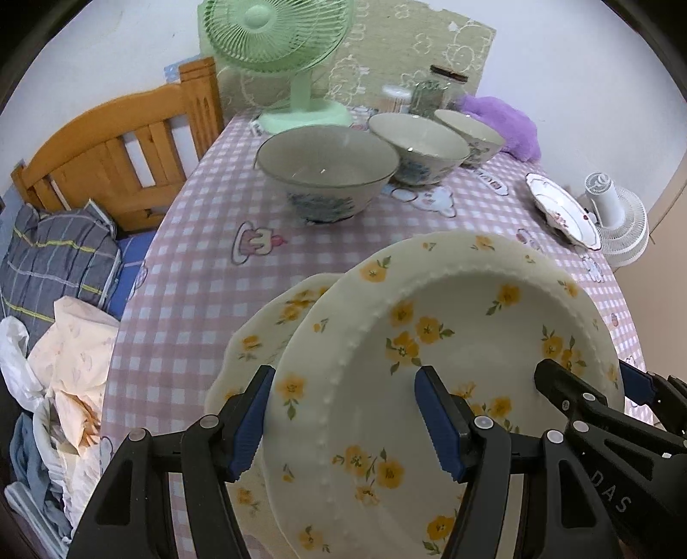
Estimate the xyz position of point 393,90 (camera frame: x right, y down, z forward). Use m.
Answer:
(0.082, -0.371, 0.351)

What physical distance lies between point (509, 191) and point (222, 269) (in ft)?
1.377

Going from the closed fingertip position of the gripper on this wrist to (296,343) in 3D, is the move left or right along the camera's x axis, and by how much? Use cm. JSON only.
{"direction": "left", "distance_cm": 2.0}

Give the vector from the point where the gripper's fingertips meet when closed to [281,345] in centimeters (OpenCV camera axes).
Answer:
(-4.3, -0.5, 3.8)

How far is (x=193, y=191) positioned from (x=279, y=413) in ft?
0.992

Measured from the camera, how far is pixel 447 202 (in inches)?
11.72

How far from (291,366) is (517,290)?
0.118m

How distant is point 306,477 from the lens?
81mm

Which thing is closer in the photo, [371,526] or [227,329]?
[371,526]

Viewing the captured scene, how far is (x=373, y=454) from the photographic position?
0.332 feet

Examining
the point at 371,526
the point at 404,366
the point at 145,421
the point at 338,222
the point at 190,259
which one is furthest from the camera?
the point at 338,222

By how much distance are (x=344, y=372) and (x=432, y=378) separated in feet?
0.116

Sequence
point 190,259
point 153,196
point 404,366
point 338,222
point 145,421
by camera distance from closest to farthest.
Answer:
point 404,366 < point 145,421 < point 190,259 < point 338,222 < point 153,196

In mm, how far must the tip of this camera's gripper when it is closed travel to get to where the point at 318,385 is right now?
35

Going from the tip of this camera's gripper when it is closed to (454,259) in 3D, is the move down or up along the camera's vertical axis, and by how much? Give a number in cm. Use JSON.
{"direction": "up", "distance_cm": 5.5}

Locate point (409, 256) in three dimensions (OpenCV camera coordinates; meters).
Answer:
(0.030, -0.021, 0.121)

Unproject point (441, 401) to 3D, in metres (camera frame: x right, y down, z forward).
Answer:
(0.033, 0.035, 0.084)

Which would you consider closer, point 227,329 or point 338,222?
point 227,329

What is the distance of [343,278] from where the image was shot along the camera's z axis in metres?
0.118

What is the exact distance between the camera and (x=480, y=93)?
0.394m

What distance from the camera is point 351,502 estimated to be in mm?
83

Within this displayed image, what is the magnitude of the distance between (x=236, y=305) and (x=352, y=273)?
0.408ft

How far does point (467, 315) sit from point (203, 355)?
18.2 centimetres

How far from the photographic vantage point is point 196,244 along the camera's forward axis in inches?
8.99

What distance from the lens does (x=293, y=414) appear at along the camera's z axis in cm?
9.2

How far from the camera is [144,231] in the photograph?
0.656 meters

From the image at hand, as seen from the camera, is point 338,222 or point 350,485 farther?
point 338,222
